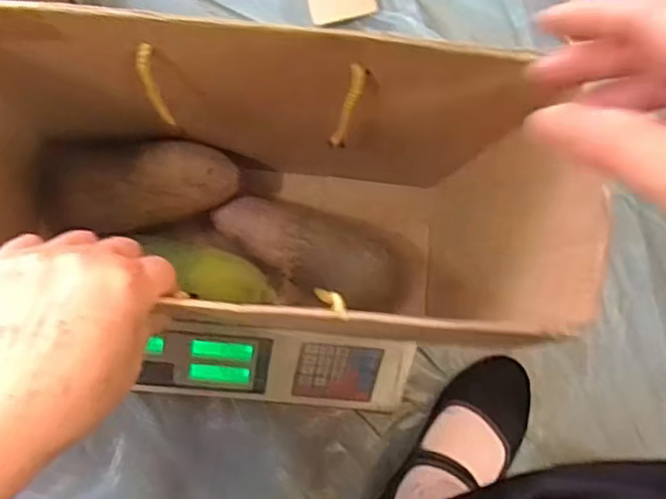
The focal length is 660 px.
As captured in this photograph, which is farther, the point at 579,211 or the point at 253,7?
the point at 253,7

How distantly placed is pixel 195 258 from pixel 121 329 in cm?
24.3

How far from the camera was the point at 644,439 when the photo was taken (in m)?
0.735

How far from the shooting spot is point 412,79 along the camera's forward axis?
0.390 meters

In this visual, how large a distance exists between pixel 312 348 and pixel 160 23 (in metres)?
0.360

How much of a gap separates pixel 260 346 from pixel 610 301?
37.9 cm

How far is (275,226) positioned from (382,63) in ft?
0.650

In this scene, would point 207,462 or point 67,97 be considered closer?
point 67,97

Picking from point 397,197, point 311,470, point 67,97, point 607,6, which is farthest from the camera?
point 311,470

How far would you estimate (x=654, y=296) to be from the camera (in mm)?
759

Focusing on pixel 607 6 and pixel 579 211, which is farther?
pixel 579 211

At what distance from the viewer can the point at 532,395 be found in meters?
0.718

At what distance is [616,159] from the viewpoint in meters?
0.235

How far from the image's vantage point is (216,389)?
64.1cm

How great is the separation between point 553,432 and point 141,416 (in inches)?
16.62

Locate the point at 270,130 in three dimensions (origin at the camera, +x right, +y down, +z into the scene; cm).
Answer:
(-4.8, -8.9, 48.4)

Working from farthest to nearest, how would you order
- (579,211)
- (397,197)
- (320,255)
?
(397,197) > (320,255) > (579,211)

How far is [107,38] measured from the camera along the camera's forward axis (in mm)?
344

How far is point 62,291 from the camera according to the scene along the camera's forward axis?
0.270 metres

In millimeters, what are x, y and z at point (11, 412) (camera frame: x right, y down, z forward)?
(-126, 64, 246)

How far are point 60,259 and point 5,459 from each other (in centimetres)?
8.4

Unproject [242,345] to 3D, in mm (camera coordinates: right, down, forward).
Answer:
(-88, 91, 619)

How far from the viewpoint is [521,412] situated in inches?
26.87
